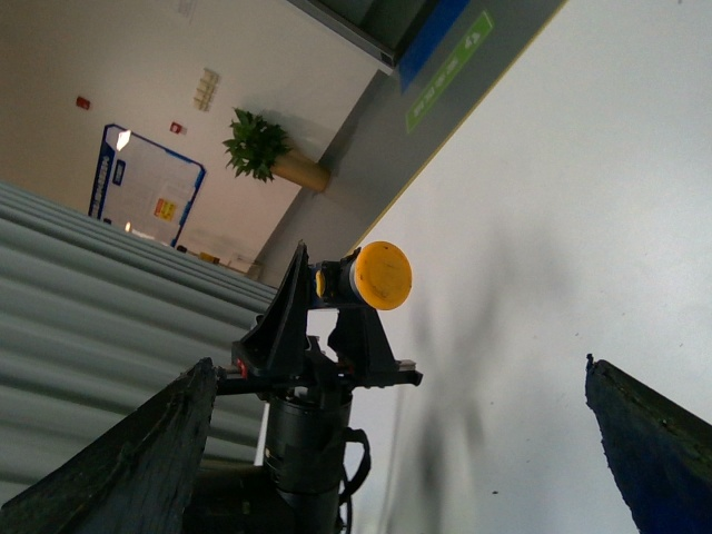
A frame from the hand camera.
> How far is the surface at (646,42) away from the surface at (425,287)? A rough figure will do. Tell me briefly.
Around 29 centimeters, point to point.
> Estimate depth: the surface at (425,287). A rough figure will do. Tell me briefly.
About 49 centimeters.
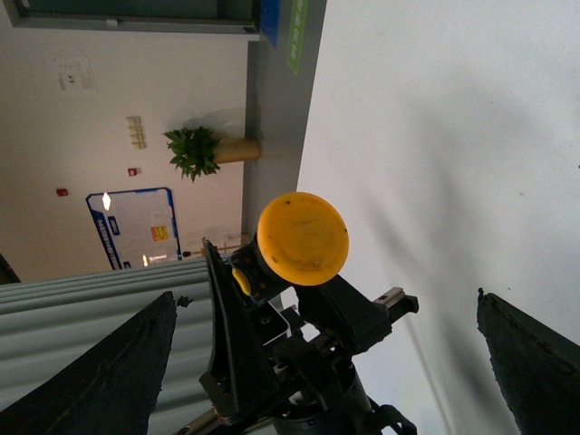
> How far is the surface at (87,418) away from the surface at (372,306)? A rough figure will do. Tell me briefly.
Around 16 centimeters, point to point.
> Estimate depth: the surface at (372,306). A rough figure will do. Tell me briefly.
About 20 centimeters.
